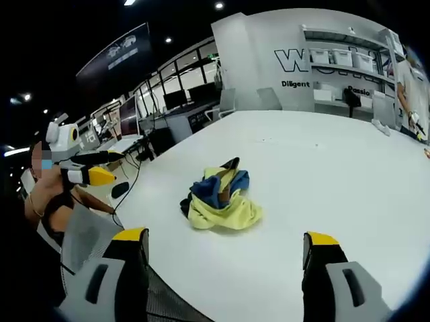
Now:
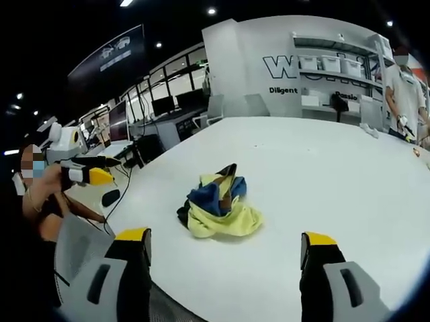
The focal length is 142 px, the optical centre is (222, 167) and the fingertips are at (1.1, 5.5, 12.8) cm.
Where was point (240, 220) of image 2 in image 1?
[238, 213]
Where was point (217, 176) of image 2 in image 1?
[220, 170]
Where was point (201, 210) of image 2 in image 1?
[202, 202]
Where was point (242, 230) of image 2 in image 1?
[240, 223]
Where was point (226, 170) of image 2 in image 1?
[230, 163]
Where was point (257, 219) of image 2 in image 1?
[255, 214]
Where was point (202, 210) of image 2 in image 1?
[202, 203]
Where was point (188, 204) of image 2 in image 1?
[190, 196]
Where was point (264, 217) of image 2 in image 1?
[264, 211]
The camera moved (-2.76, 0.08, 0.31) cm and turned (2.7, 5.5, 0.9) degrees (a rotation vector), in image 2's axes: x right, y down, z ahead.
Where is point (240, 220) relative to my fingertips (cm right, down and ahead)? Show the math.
Match in image 1: (238, 213)
Lens distortion: small
With the camera's turn undone = (238, 213) rotated by (-2.7, -5.5, -0.9) degrees = (225, 220)
Parallax in x = 225 - 240 = -15 px
Pixels from centre = 225 - 222 = 3 px
Depth = (focal length * move right - pixels from centre * move ahead) / parallax = (142 * (-2.76) - 3 * 0.31) / (-15) = (-391.92 - 0.93) / (-15) = -392.85 / (-15) = 26.2 cm
Right of the camera ~ 3.4 cm
Down from the camera ~ 10.2 cm
From the fingertips = (right, down, depth) - fingertips = (3.4, 10.2, 26.2) - (1.1, 5.5, 12.8) = (2.3, 4.7, 13.4) cm
Between the fingers? no
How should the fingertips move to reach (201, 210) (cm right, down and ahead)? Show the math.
Match in image 1: (202, 202)
Lens distortion: small
With the camera's turn undone = (202, 202) rotated by (-2.7, -5.5, -0.9) degrees = (188, 210)
Parallax in x = 188 - 201 = -13 px
Pixels from centre = 188 - 222 = -34 px
Depth = (focal length * move right - pixels from centre * move ahead) / parallax = (142 * (-2.76) - (-34) * 0.31) / (-13) = (-391.92 - (-10.54)) / (-13) = -381.38 / (-13) = 29.3 cm
Right of the camera ~ -4.5 cm
Down from the camera ~ 9.1 cm
From the fingertips = (right, down, depth) - fingertips = (-4.5, 9.1, 29.3) - (1.1, 5.5, 12.8) = (-5.6, 3.6, 16.5) cm
Between the fingers? no
